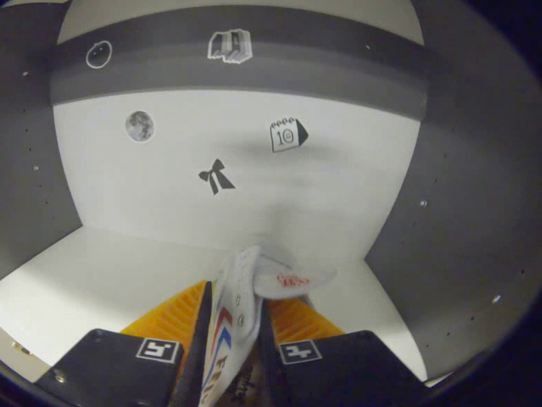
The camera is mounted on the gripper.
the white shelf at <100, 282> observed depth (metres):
0.196
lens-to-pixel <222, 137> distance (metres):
0.222
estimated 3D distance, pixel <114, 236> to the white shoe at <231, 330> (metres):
0.300
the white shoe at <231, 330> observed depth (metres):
0.106
